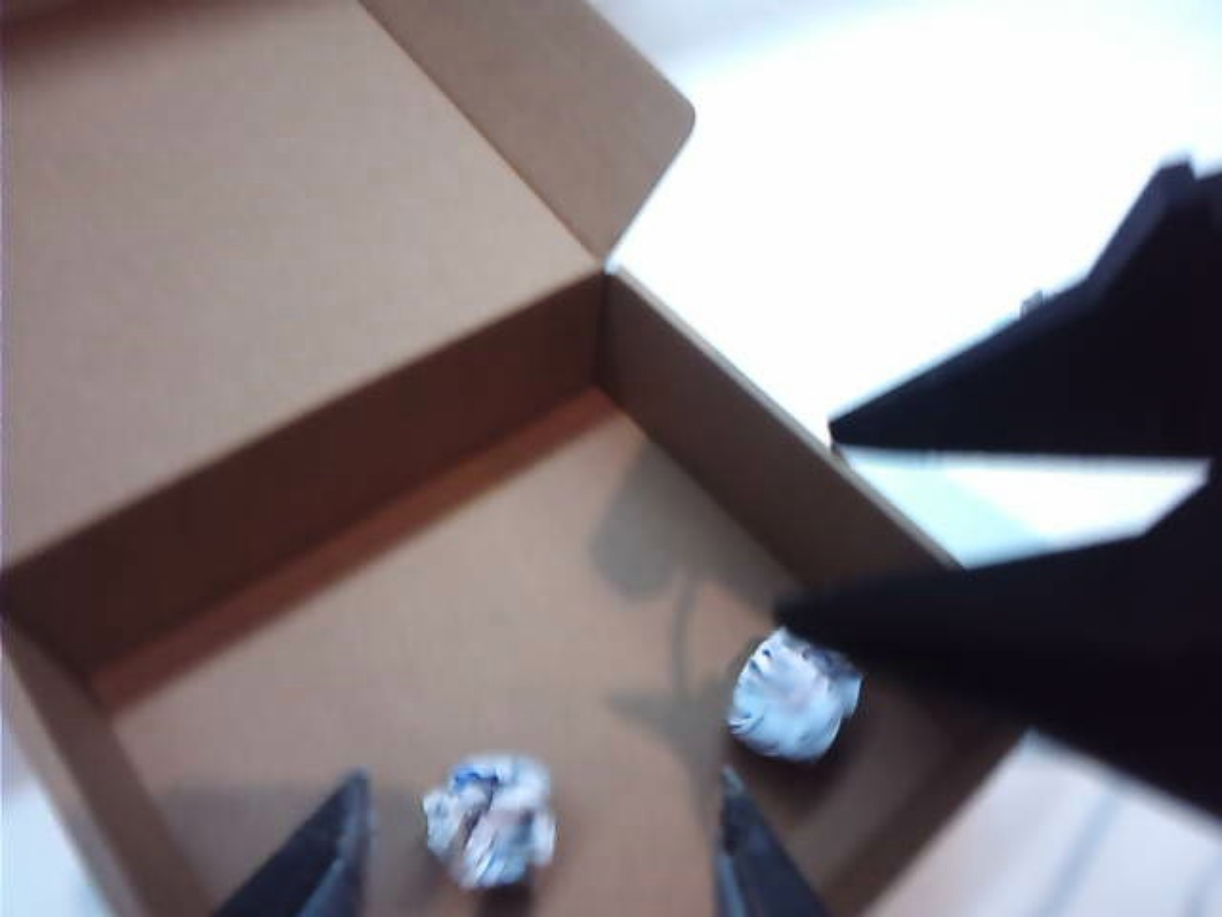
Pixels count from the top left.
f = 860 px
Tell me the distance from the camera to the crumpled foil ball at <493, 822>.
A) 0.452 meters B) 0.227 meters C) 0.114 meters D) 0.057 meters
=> B
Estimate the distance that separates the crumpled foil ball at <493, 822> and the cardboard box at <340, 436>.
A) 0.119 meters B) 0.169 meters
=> A
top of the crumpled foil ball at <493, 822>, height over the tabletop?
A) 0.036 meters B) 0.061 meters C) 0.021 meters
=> C
